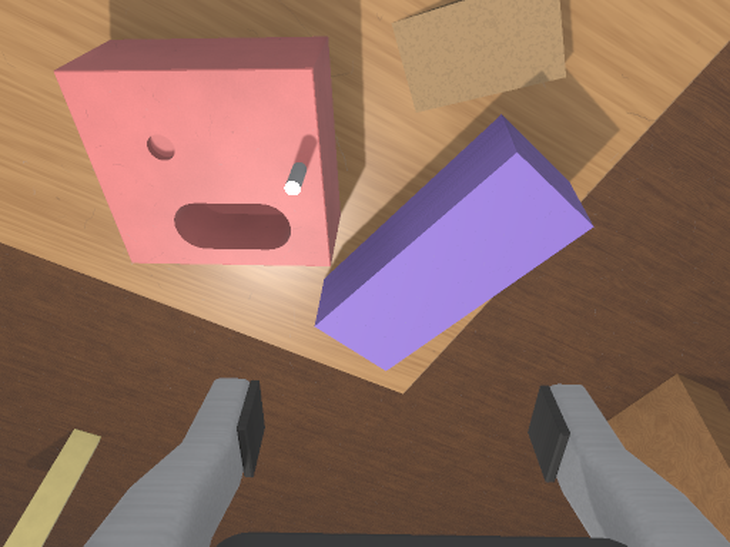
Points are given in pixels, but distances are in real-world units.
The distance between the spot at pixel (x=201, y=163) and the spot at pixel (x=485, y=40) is 14.7 centimeters.
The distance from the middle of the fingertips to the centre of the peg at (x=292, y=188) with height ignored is 4.8 centimeters.
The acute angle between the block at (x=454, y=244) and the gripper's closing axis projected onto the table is 51°.
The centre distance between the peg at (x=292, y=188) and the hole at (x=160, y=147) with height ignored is 6.5 centimeters.
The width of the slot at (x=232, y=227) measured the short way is 2.8 centimeters.
